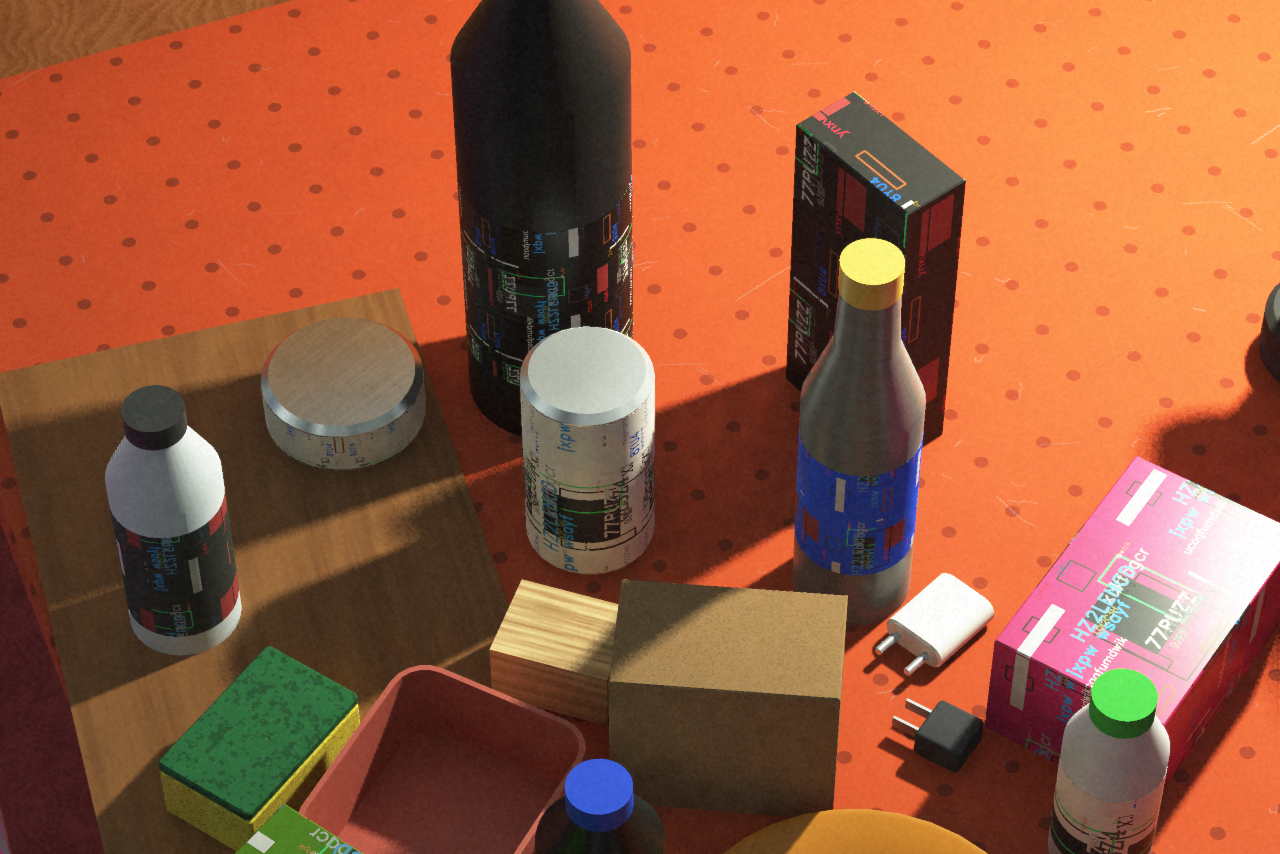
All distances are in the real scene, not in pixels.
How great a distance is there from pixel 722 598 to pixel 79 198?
0.520 metres

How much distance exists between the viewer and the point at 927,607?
1.727m

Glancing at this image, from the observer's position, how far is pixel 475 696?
165.0 cm

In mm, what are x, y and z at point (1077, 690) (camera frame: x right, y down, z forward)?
(207, 125, 1633)

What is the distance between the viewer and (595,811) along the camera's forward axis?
1.501 meters

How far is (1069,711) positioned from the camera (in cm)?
164.7

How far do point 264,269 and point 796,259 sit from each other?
31.6 cm

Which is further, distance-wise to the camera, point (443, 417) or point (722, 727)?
point (443, 417)

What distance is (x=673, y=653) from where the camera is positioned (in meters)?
1.607

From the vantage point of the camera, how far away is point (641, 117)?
78.28 inches

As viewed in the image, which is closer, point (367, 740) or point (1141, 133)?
point (367, 740)

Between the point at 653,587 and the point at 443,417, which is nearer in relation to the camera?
the point at 653,587

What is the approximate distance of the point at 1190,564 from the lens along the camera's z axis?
1676 millimetres

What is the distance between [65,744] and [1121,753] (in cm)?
110.4

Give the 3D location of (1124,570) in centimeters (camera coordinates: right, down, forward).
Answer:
(23.5, 7.0, 167.3)

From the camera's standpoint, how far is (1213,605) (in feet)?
5.442

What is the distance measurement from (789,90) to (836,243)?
285mm
